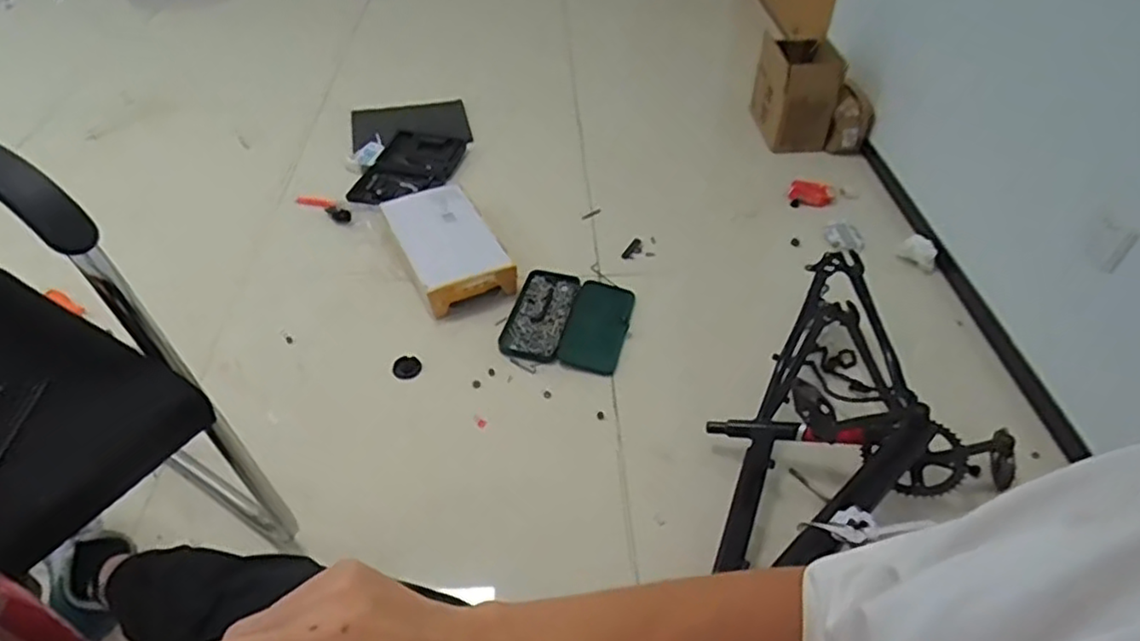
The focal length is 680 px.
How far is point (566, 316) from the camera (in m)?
1.427
